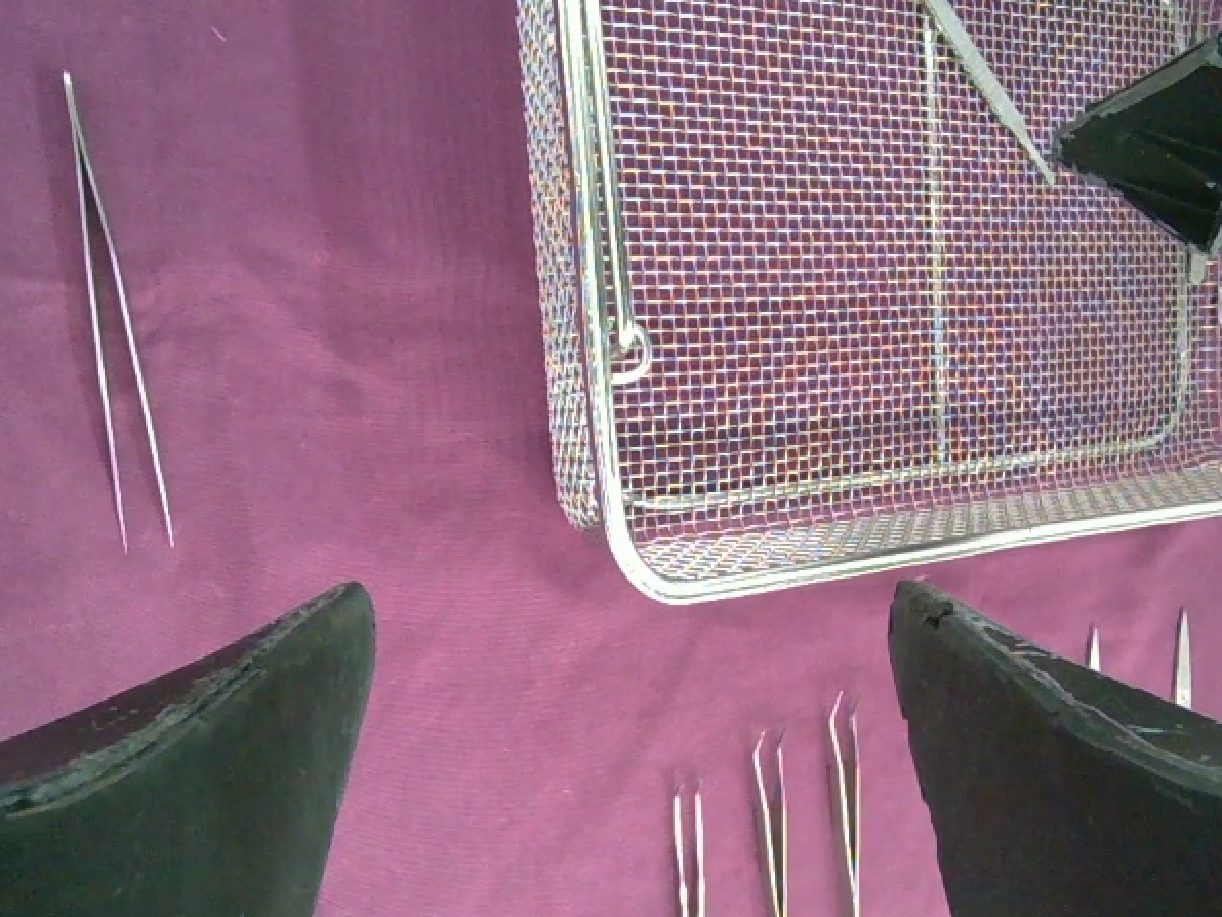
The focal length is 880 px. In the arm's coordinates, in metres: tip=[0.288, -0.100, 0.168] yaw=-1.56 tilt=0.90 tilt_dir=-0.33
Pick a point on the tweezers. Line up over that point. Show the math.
Tweezers: pixel (83, 158)
Where the gripper would land: (452, 526)
Error right in the picture: about -0.102 m
Error up in the picture: about 0.107 m
Picture right, in the arm's axes = (cos(yaw), sin(yaw)) = (cos(-1.56), sin(-1.56)) = (0.011, -1.000)
Picture up, in the arm's axes = (-sin(yaw), cos(yaw)) = (1.000, 0.011)
Move = error right * picture right + error up * picture up = -0.102 * (0.011, -1.000) + 0.107 * (1.000, 0.011) = (0.106, 0.103) m
Goal = tip + move = (0.288, -0.100) + (0.106, 0.103) = (0.394, 0.003) m
Distance to move = sqrt(0.106^2 + 0.103^2) = 0.148 m
Already lined up (within 0.02 m)? 0.148 >= 0.02, so no
